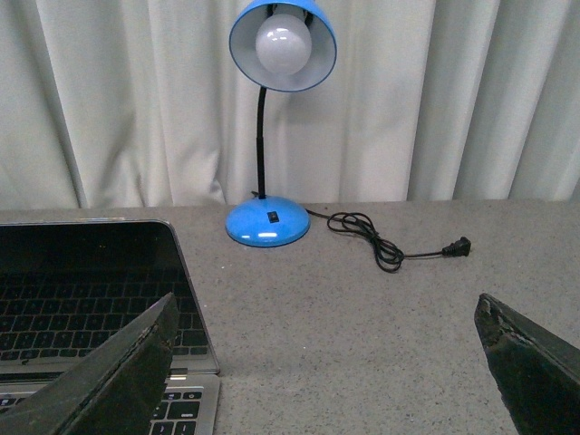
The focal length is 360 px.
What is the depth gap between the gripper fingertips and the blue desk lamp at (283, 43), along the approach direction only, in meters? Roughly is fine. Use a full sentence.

To be level with the blue desk lamp at (283, 43), the gripper must still advance 0.36m.

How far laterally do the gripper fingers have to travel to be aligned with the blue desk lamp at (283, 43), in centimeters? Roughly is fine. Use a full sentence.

The left-right offset of the blue desk lamp at (283, 43) with respect to the end effector is 2cm to the left.

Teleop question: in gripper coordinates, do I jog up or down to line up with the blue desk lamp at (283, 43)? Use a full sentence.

In the end effector's frame, pointing straight at the blue desk lamp at (283, 43) requires the gripper to move up.

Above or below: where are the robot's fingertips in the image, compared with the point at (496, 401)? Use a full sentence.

In the image, the robot's fingertips are above the point at (496, 401).

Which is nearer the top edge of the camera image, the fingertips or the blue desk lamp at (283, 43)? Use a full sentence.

The blue desk lamp at (283, 43) is nearer the top of the camera image than the fingertips.

